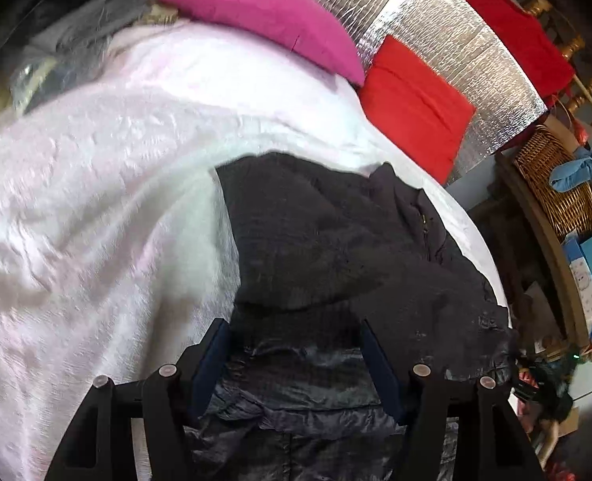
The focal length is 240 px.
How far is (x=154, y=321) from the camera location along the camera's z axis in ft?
0.389

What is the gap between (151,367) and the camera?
0.348 ft

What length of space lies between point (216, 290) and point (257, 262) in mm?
37

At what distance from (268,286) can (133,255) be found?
0.090m

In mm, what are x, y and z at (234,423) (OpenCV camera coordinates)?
(-33, 97, 100)

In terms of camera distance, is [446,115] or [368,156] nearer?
[368,156]

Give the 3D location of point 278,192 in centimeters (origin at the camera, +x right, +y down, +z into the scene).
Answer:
(-1.3, -3.7, 18.8)

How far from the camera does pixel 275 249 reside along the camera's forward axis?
0.499 feet

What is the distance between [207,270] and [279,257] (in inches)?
2.06

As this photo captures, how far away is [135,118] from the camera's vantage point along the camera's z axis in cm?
20.7

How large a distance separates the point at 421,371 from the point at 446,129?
2.614ft

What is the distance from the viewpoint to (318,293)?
0.449 ft

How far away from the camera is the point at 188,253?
0.157m

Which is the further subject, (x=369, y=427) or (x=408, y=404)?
(x=369, y=427)

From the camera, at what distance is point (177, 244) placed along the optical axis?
0.154 metres

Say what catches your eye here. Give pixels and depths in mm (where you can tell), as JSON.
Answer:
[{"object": "red pillow", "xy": [413, 103], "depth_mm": 567}, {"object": "wicker basket", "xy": [563, 208]}, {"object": "pink pillow", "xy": [263, 23]}, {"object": "large black jacket", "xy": [334, 265]}, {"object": "white bedspread", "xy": [96, 225], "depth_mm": 129}, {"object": "silver foil panel", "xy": [464, 63]}]

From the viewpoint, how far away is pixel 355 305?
135mm

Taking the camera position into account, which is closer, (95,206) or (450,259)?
(95,206)
